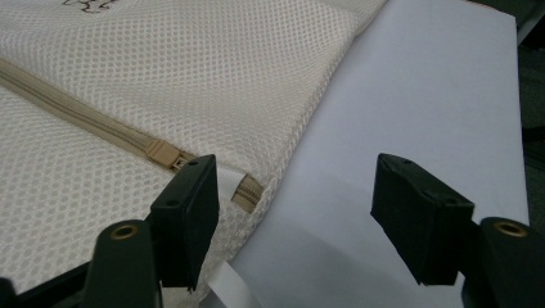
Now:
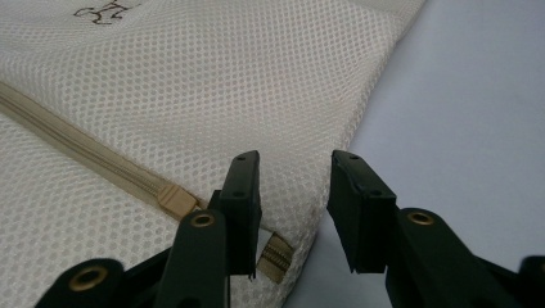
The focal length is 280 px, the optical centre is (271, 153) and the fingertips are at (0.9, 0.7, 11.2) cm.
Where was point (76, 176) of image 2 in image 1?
[72, 134]
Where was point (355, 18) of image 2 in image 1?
[319, 13]
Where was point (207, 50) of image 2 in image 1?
[189, 34]
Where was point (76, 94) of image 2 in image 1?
[69, 66]
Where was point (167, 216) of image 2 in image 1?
[154, 165]
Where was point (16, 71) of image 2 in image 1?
[11, 46]
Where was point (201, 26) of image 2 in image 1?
[184, 14]
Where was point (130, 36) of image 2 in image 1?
[119, 19]
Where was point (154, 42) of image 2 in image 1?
[142, 26]
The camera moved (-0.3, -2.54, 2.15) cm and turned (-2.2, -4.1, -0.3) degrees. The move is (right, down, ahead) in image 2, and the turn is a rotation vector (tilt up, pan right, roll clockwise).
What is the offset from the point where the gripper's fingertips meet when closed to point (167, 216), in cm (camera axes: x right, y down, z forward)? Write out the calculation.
Match in image 1: (154, 165)
Lens distortion: small
Without the rotation = (154, 165) rotated by (2.2, 4.1, 0.3) degrees = (177, 154)
Parallax in y = 154 - 216 = -62 px
Pixels from centre = 154 - 153 = 1 px
Depth = (focal length * move down - pixels from centre * move ahead) / parallax = (280 * (-2.54) - 1 * 2.15) / (-62) = (-711.2 - 2.15) / (-62) = -713.35 / (-62) = 11.5 cm
Right of the camera = (x - centre x) * depth / focal length = (167 - 271) * 11.5 / 280 = -4.3 cm
Down from the camera = (y - centre y) * depth / focal length = (216 - 153) * 11.5 / 280 = 2.6 cm
Offset = (right, down, depth) - fingertips = (-4.3, 2.6, 11.5) - (0.9, 0.7, 11.2) = (-5.2, 1.9, 0.3) cm
Would closing now pinch that exact spot? no
